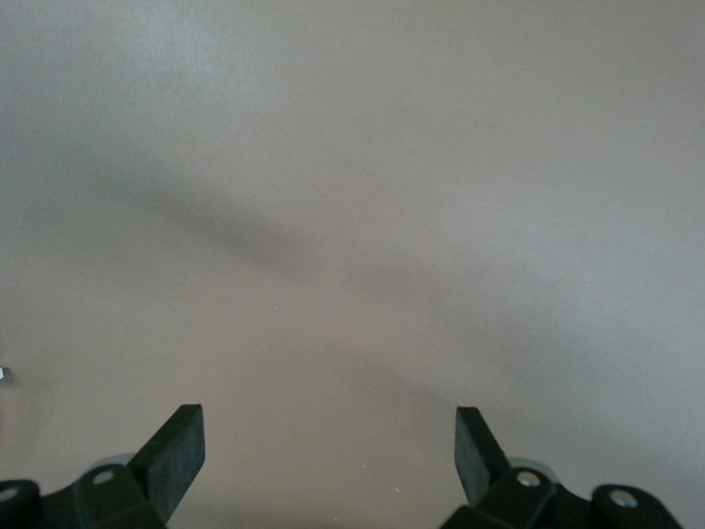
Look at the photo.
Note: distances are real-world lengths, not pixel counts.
If I drew a straight line from the point at x=488, y=79 to the point at x=535, y=500, how long would it be?
Answer: 27.1 centimetres
Can you measure the point at x=153, y=52 to the point at x=217, y=55?
Answer: 4.2 centimetres
For this image, determine the depth of the point at x=217, y=55.
Answer: 28.4 centimetres
hey which is further back, the point at x=208, y=223 or the point at x=535, y=500
Answer: the point at x=208, y=223
From the camera, how far is the point at x=26, y=325?
Answer: 31.9 centimetres
Estimate the true distance between the point at x=26, y=325 and the point at x=474, y=252.
Answer: 34.0 centimetres
